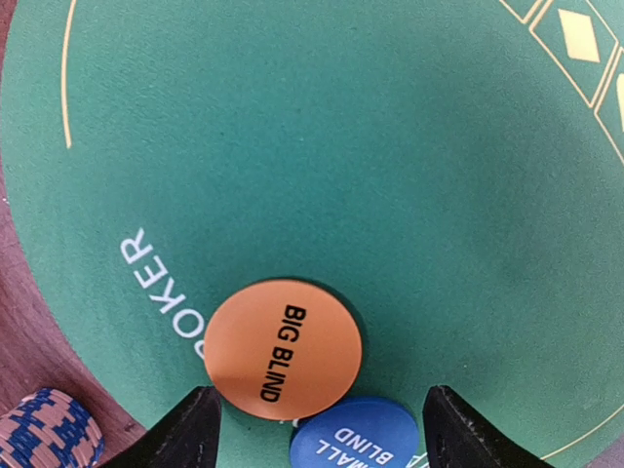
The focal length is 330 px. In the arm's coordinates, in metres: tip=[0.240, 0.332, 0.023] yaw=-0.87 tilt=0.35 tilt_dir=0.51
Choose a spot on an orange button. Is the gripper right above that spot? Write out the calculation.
Orange button: pixel (283, 341)
Going straight down, the gripper lands at: (320, 400)
Gap right in the image ≈ -0.012 m
Gap up in the image ≈ 0.022 m
Image right, in the arm's axes = (cos(yaw), sin(yaw)) = (cos(-0.87), sin(-0.87)) = (0.645, -0.764)
Image up, in the arm's axes = (-sin(yaw), cos(yaw)) = (0.764, 0.645)
Move = gap right × image right + gap up × image up = -0.012 × (0.645, -0.764) + 0.022 × (0.764, 0.645) = (0.009, 0.023) m
Target = tip + move = (0.240, 0.332) + (0.009, 0.023) = (0.249, 0.355) m
Length of the move = √(0.009² + 0.023²) = 0.025 m
Lined up (within 0.02 m)? 0.025 ≥ 0.02, so no
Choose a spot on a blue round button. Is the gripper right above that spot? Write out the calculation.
Blue round button: pixel (363, 433)
Going straight down, the gripper lands at: (320, 400)
Gap right in the image ≈ 0.014 m
Gap up in the image ≈ -0.017 m
Image right, in the arm's axes = (cos(yaw), sin(yaw)) = (cos(-0.87), sin(-0.87)) = (0.645, -0.764)
Image up, in the arm's axes = (-sin(yaw), cos(yaw)) = (0.764, 0.645)
Move = gap right × image right + gap up × image up = 0.014 × (0.645, -0.764) + (-0.017) × (0.764, 0.645) = (-0.004, -0.022) m
Target = tip + move = (0.240, 0.332) + (-0.004, -0.022) = (0.236, 0.310) m
Length of the move = √((-0.004)² + (-0.022)²) = 0.022 m
Lined up (within 0.02 m)? 0.022 ≥ 0.02, so no
